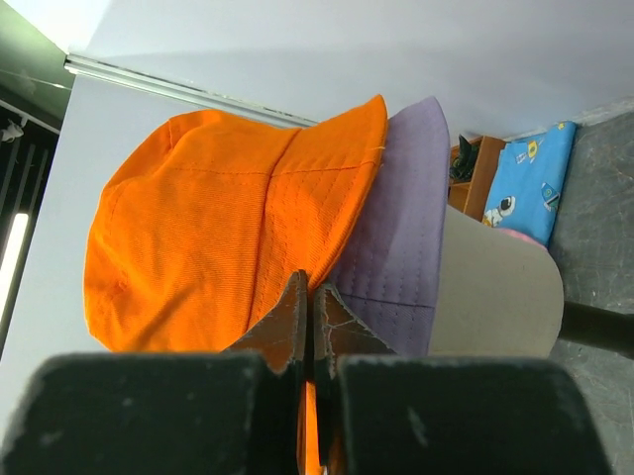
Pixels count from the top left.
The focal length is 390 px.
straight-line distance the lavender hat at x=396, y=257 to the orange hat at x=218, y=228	8cm.
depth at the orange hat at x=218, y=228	18cm.
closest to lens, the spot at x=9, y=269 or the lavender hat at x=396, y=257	The lavender hat at x=396, y=257.
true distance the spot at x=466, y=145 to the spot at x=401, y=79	22cm.
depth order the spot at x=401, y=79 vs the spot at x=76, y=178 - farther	The spot at x=76, y=178.
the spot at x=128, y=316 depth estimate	18cm.
